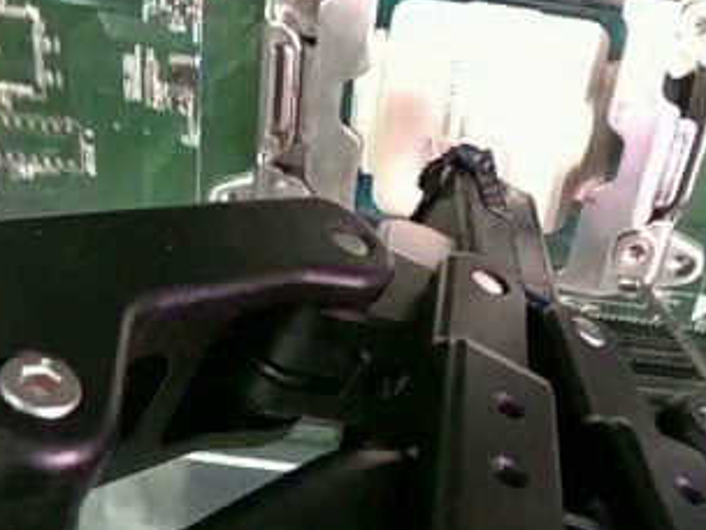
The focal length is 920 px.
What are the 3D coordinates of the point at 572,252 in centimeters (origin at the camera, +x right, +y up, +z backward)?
(4.4, 0.2, -18.1)

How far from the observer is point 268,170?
0.18 meters

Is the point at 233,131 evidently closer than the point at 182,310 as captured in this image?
No

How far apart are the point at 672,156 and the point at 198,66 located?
0.09m

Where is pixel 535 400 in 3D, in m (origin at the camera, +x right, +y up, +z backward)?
(0.019, -0.014, -0.097)

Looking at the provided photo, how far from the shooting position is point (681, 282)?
0.19 meters

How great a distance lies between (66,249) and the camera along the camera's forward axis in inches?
3.59

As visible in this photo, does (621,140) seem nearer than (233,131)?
Yes

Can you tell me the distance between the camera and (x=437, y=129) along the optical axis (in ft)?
0.56

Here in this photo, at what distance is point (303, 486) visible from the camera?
0.273 feet

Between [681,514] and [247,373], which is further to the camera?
[247,373]

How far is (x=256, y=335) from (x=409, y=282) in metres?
0.02

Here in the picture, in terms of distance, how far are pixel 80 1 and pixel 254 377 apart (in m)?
0.10

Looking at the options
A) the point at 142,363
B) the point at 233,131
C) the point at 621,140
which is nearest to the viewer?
the point at 142,363

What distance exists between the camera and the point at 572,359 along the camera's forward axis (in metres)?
0.12

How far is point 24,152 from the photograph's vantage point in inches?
7.55

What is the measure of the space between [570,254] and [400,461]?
3.95 inches

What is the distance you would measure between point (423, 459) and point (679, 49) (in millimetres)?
107

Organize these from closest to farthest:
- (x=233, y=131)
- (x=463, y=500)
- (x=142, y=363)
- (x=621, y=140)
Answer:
(x=463, y=500) → (x=142, y=363) → (x=621, y=140) → (x=233, y=131)

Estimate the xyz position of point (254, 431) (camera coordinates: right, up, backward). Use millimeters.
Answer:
(-12, -20, -111)

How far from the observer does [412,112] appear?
0.560 ft

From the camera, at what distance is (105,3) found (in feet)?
0.57

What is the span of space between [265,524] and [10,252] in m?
0.04
